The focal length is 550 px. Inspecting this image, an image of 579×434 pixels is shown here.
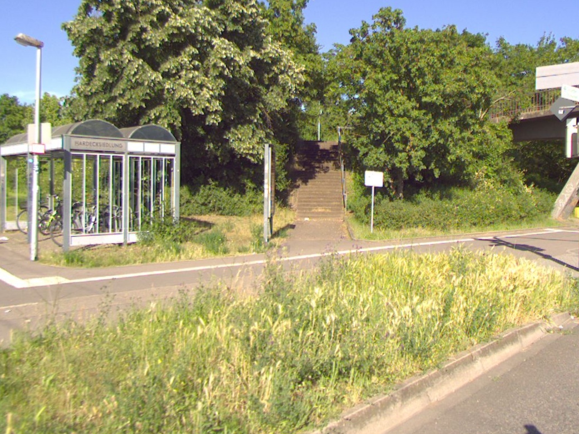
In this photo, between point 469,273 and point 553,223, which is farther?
point 553,223

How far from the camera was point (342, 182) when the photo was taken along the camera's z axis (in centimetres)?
2615

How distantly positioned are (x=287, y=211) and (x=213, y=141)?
410cm

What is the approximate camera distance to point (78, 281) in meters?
9.29

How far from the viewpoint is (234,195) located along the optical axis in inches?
847

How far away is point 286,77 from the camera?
20623 millimetres

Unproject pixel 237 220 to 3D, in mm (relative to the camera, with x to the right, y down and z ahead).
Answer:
(-1806, 94, 19328)

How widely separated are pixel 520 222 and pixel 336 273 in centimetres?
1813

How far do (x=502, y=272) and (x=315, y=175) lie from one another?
2047cm

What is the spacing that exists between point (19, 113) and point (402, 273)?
215 feet

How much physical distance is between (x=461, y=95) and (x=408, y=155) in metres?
2.65

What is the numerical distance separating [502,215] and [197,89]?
13.1 meters

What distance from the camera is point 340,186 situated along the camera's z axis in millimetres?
25571

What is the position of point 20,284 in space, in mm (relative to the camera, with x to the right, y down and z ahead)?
(-4340, 1035, 9141)

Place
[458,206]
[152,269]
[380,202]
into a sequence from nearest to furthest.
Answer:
[152,269] < [380,202] < [458,206]

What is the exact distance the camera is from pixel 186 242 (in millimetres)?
13351

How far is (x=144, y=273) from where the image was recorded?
10248 mm

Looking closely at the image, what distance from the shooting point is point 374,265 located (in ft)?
22.3

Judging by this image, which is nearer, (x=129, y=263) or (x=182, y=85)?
(x=129, y=263)

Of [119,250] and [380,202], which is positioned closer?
[119,250]

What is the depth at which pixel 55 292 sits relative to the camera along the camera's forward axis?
8.32 meters

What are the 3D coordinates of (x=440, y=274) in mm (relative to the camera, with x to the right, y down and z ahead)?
(1895, 684, 6857)

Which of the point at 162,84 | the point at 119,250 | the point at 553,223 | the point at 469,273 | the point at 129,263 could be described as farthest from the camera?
the point at 553,223
